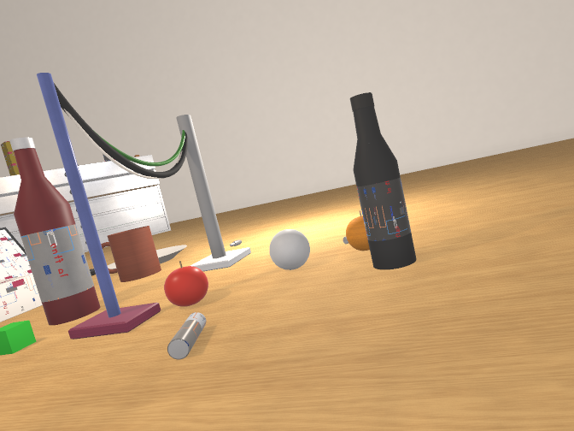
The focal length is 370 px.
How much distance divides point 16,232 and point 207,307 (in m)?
1.997

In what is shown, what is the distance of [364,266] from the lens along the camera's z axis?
1.701 feet

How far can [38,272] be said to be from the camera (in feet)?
2.006

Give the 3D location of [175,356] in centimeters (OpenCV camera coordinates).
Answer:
(-10.5, 13.4, 35.9)

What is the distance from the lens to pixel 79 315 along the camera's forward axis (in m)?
0.625

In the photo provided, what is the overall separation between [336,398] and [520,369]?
0.379 feet

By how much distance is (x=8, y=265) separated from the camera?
1170 millimetres

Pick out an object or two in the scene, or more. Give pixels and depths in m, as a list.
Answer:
- battery [186, 336]: 0.365 m
- mug [133, 254]: 0.858 m
- cube [11, 338]: 0.520 m

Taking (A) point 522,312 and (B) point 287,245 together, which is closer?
(A) point 522,312

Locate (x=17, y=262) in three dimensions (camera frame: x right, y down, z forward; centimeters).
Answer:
(-82.0, 14.5, 119.4)

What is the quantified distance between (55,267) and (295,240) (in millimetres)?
383

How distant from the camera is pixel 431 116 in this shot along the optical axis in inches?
102.05

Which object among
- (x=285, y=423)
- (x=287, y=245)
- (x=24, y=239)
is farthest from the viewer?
(x=24, y=239)

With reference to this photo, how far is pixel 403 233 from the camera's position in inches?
18.44

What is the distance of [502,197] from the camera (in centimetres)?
78.8

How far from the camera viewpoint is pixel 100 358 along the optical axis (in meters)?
0.416

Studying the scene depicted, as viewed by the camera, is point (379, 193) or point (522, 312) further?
point (379, 193)

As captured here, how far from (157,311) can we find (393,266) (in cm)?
33.7
